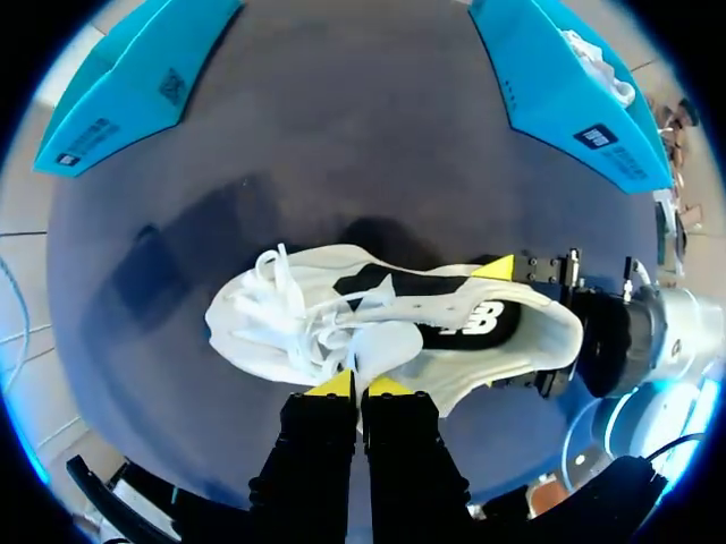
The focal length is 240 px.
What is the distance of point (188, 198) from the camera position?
0.199 meters

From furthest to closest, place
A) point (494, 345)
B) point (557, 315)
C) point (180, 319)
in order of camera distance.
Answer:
1. point (180, 319)
2. point (494, 345)
3. point (557, 315)

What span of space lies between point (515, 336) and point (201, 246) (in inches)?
12.47

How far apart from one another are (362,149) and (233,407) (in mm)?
313

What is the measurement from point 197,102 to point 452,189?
0.321 m

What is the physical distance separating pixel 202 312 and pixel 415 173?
10.09 inches

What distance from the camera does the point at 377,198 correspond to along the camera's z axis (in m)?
0.210

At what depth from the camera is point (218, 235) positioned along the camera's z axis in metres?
0.205

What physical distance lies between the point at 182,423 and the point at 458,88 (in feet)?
1.864

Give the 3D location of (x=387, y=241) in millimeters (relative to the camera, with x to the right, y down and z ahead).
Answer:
(24, -32, 214)

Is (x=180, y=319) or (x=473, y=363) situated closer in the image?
(x=473, y=363)

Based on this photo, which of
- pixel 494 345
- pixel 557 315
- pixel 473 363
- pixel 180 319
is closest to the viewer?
pixel 557 315

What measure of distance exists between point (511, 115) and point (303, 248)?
29.1 cm

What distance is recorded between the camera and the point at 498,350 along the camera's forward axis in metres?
0.179

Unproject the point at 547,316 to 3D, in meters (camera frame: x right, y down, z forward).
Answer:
(0.141, 0.030, 0.140)

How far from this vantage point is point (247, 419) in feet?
0.739

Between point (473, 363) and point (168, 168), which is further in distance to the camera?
point (168, 168)

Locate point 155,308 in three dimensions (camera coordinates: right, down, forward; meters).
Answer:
(-0.244, 0.037, 0.207)

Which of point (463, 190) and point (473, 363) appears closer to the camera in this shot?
point (473, 363)

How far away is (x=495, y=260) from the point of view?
0.221 meters

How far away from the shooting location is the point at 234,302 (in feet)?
0.506

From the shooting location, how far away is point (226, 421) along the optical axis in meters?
0.224

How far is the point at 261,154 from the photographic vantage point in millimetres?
200
